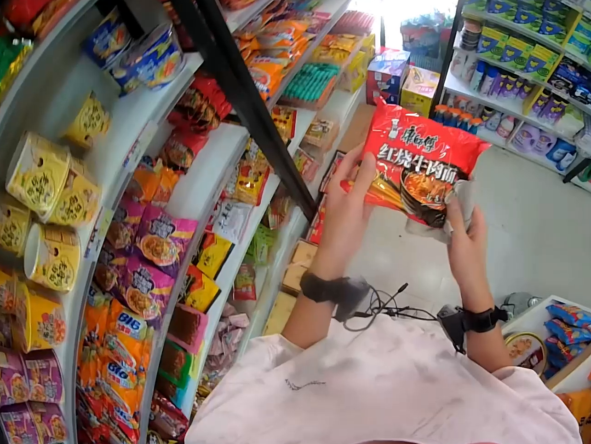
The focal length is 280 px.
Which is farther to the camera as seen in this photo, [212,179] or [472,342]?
[212,179]

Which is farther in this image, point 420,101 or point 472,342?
point 420,101

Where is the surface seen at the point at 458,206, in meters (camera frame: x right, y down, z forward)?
(0.215, -0.024, 0.332)

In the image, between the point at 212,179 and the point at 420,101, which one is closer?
the point at 212,179

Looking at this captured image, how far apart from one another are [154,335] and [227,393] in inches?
20.68

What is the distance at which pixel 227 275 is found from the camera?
98.8 cm

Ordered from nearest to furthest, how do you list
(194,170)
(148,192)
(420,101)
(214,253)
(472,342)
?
(472,342), (148,192), (194,170), (214,253), (420,101)

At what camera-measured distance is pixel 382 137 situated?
33.4 centimetres

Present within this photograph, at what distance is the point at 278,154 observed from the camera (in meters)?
0.900

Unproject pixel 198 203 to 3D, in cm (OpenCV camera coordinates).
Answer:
(-26.5, -5.1, 73.7)

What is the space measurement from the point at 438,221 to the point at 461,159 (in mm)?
92

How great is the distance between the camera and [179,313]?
0.944 m

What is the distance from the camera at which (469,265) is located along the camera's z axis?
0.328m

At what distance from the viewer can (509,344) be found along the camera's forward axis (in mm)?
785

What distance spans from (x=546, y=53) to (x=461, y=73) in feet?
1.954

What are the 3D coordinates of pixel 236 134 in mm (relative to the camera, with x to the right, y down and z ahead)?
(-184, -255, 799)

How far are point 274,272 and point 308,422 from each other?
3.317 ft

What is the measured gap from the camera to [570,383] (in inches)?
17.24

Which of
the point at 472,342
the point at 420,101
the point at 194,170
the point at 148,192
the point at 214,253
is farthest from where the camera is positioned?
the point at 420,101

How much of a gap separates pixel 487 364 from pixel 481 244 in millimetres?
199

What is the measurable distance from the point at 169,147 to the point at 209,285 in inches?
19.54

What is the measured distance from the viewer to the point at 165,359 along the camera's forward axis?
914mm

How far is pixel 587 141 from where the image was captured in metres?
0.908
